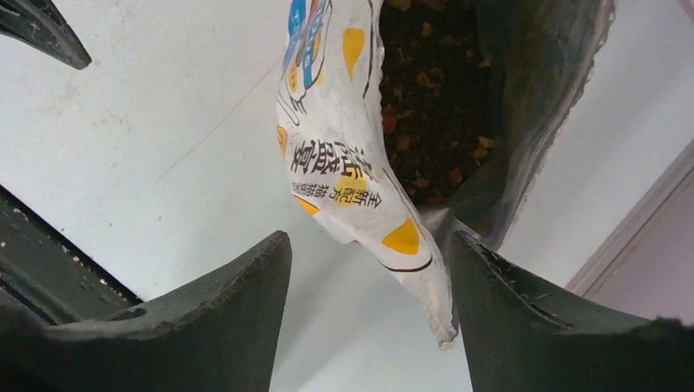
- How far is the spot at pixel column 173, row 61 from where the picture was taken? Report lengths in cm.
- 40.3 centimeters from the camera.
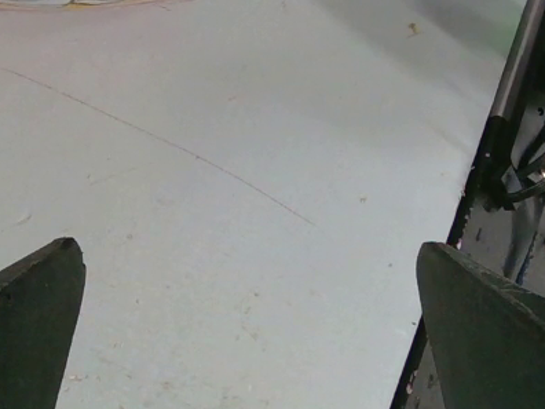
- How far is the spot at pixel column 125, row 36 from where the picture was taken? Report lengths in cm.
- 30.7 centimeters from the camera.
